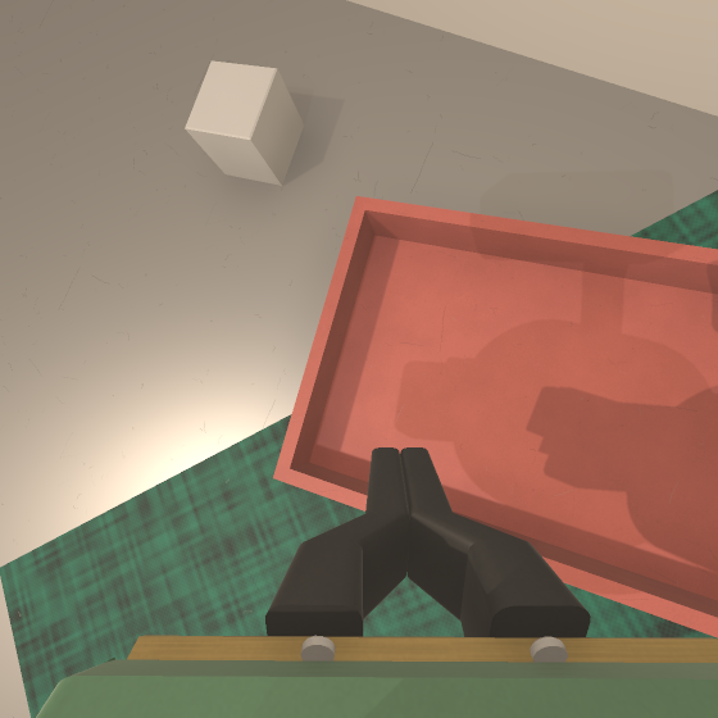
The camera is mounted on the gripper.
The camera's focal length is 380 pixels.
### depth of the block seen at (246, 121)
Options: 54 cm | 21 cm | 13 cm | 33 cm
21 cm

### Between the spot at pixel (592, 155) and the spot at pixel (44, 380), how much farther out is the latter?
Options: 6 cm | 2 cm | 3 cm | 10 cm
6 cm

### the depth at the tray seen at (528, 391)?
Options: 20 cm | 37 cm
20 cm

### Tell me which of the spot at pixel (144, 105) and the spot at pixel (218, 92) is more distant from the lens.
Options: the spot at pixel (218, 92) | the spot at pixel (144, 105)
the spot at pixel (144, 105)

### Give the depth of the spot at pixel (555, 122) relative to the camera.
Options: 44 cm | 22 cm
22 cm

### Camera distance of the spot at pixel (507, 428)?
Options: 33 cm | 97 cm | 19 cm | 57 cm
19 cm

